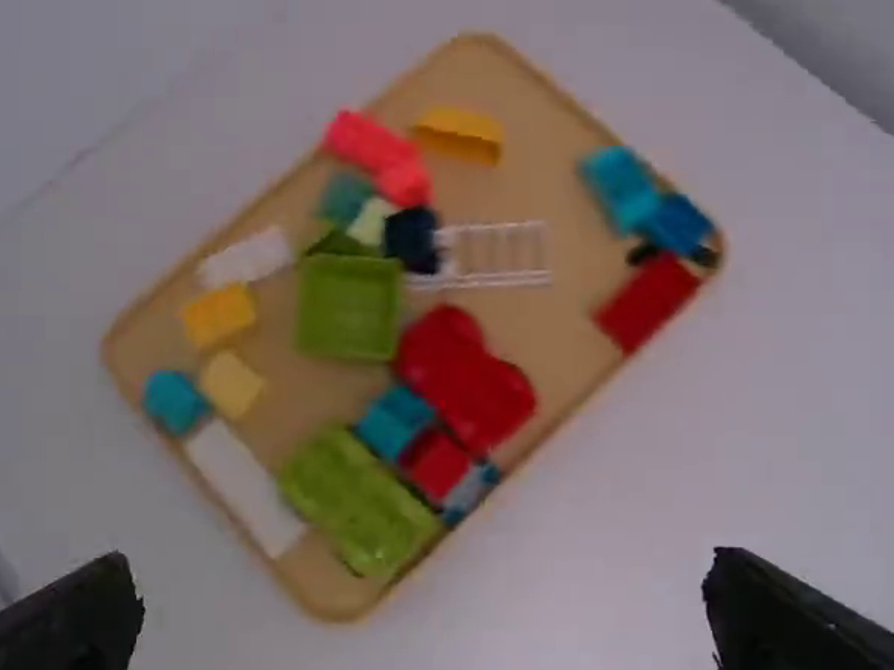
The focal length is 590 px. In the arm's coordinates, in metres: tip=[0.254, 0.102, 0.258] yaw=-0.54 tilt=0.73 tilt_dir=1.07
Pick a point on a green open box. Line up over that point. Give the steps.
Green open box: pixel (350, 309)
Spot straight below the gripper: (439, 546)
Gap right in the picture ≈ -0.055 m
Gap up in the picture ≈ 0.146 m
Picture right, in the arm's axes = (cos(yaw), sin(yaw)) = (cos(-0.54), sin(-0.54)) = (0.858, -0.514)
Picture up, in the arm's axes = (-sin(yaw), cos(yaw)) = (0.514, 0.858)
Move = gap right · picture right + gap up · picture up = -0.055 · (0.858, -0.514) + 0.146 · (0.514, 0.858) = (0.028, 0.154) m
New position = tip + move = (0.254, 0.102) + (0.028, 0.154) = (0.282, 0.256) m
Distance to move = √(0.028² + 0.154²) = 0.157 m
Lined up already (within 0.02 m)? 0.157 ≥ 0.02, so no
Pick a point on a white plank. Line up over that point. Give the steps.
White plank: pixel (246, 485)
Spot straight below the gripper: (439, 546)
Gap right in the picture ≈ -0.125 m
Gap up in the picture ≈ 0.038 m
Picture right, in the arm's axes = (cos(yaw), sin(yaw)) = (cos(-0.54), sin(-0.54)) = (0.858, -0.514)
Picture up, in the arm's axes = (-sin(yaw), cos(yaw)) = (0.514, 0.858)
Move = gap right · picture right + gap up · picture up = -0.125 · (0.858, -0.514) + 0.038 · (0.514, 0.858) = (-0.088, 0.097) m
New position = tip + move = (0.254, 0.102) + (-0.088, 0.097) = (0.166, 0.199) m
Distance to move = √((-0.088)² + 0.097²) = 0.131 m
Lined up already (within 0.02 m)? 0.131 ≥ 0.02, so no
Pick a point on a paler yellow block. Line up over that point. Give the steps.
Paler yellow block: pixel (234, 387)
Spot straight below the gripper: (439, 546)
Gap right in the picture ≈ -0.134 m
Gap up in the picture ≈ 0.101 m
Picture right, in the arm's axes = (cos(yaw), sin(yaw)) = (cos(-0.54), sin(-0.54)) = (0.858, -0.514)
Picture up, in the arm's axes = (-sin(yaw), cos(yaw)) = (0.514, 0.858)
Move = gap right · picture right + gap up · picture up = -0.134 · (0.858, -0.514) + 0.101 · (0.514, 0.858) = (-0.063, 0.156) m
New position = tip + move = (0.254, 0.102) + (-0.063, 0.156) = (0.191, 0.258) m
Distance to move = √((-0.063)² + 0.156²) = 0.168 m
Lined up already (within 0.02 m)? 0.168 ≥ 0.02, so no
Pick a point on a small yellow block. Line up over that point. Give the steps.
Small yellow block: pixel (220, 316)
Spot straight below the gripper: (439, 546)
Gap right in the picture ≈ -0.145 m
Gap up in the picture ≈ 0.149 m
Picture right, in the arm's axes = (cos(yaw), sin(yaw)) = (cos(-0.54), sin(-0.54)) = (0.858, -0.514)
Picture up, in the arm's axes = (-sin(yaw), cos(yaw)) = (0.514, 0.858)
Move = gap right · picture right + gap up · picture up = -0.145 · (0.858, -0.514) + 0.149 · (0.514, 0.858) = (-0.048, 0.202) m
New position = tip + move = (0.254, 0.102) + (-0.048, 0.202) = (0.206, 0.304) m
Distance to move = √((-0.048)² + 0.202²) = 0.208 m
Lined up already (within 0.02 m)? 0.208 ≥ 0.02, so no
